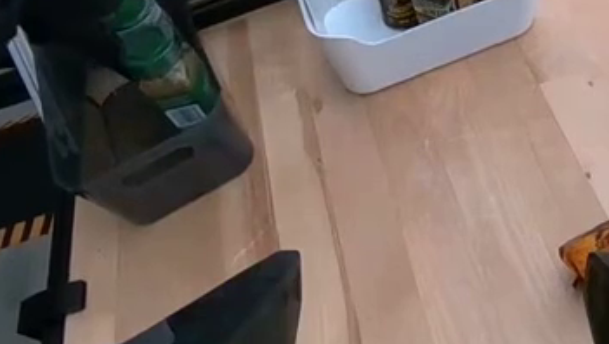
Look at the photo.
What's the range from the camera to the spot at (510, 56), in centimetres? The spot at (510, 56) sits about 45.9 centimetres away.
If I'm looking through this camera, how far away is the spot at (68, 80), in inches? 21.9 inches.
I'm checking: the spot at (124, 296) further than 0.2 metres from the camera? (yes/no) yes
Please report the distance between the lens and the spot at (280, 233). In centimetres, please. The camera is 44.9 centimetres from the spot at (280, 233).
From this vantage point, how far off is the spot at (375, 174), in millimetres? About 445 millimetres from the camera.
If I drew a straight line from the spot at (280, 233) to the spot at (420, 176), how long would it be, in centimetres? Somewhere around 11.8 centimetres.
